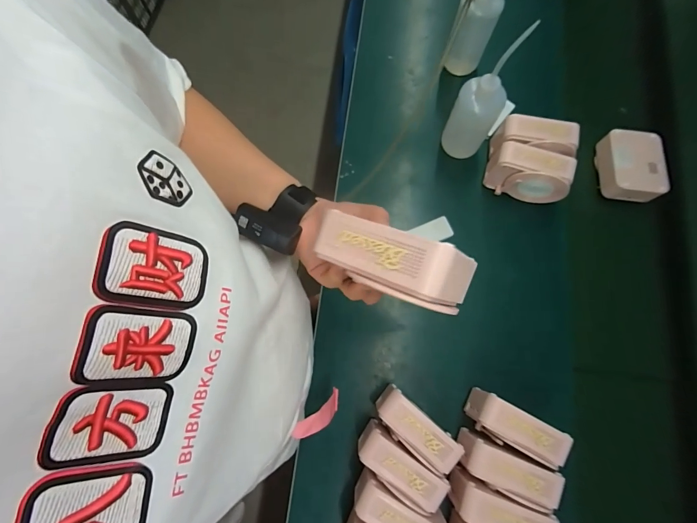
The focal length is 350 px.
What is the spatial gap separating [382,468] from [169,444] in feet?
1.19

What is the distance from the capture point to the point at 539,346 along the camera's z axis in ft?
2.22

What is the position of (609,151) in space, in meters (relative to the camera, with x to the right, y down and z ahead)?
(0.479, -0.202, 0.651)

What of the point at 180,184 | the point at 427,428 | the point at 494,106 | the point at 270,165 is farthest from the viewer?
the point at 494,106

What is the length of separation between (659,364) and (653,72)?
0.80 m

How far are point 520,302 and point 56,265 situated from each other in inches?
28.26

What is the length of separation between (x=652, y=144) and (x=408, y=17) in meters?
0.56

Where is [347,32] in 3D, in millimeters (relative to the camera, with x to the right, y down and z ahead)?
(-3, -741, 1151)

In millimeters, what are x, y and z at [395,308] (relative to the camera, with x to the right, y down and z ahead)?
(84, 83, 634)

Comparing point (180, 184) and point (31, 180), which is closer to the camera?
point (31, 180)

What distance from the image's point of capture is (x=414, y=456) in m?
0.49

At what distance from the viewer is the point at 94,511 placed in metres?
0.18

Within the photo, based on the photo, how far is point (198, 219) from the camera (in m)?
0.22

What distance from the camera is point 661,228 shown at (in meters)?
0.63

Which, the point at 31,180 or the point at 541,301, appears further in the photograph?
the point at 541,301

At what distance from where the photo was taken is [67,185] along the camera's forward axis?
0.532ft

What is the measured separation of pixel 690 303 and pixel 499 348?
316 millimetres

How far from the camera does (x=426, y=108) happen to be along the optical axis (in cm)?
73.1

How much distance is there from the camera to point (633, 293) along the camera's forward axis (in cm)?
63.3

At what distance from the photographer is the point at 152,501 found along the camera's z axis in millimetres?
195

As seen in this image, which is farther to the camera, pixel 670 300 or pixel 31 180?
pixel 670 300

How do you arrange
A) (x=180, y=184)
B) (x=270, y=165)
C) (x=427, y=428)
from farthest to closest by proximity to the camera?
(x=427, y=428)
(x=270, y=165)
(x=180, y=184)

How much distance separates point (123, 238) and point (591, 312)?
744 millimetres
